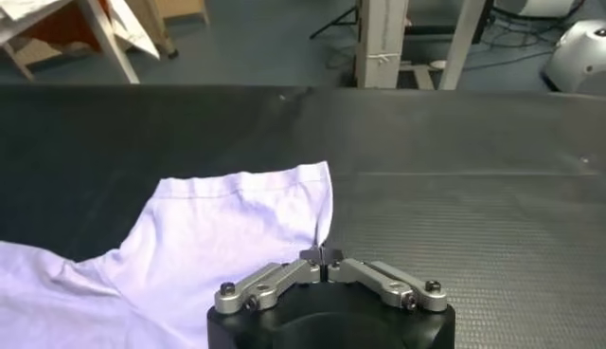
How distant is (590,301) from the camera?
266 mm

